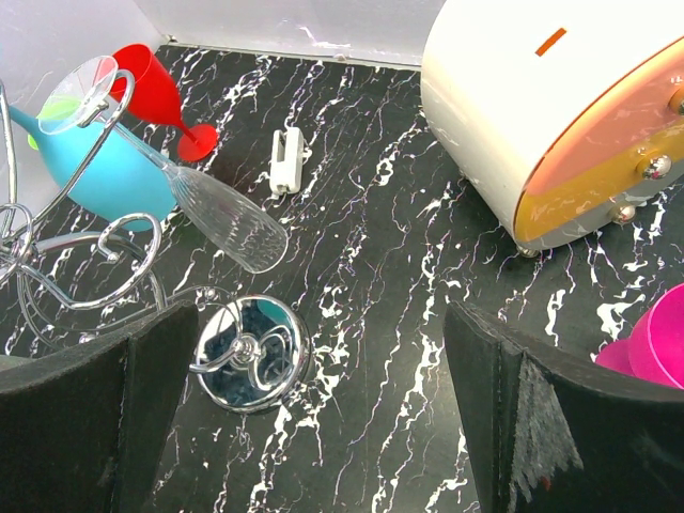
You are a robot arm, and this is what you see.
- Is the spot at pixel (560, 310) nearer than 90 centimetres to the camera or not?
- yes
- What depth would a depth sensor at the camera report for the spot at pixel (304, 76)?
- By my estimate, the spot at pixel (304, 76) is 68.8 centimetres from the camera.
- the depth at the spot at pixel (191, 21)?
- The estimated depth of the spot at pixel (191, 21) from the camera is 78.4 centimetres.
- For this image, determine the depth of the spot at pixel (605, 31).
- From where the picture was taken, the spot at pixel (605, 31) is about 26.5 centimetres away.
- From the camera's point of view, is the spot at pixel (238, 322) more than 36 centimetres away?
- yes
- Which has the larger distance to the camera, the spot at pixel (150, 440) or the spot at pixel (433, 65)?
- Between the spot at pixel (150, 440) and the spot at pixel (433, 65), the more distant from the lens is the spot at pixel (433, 65).
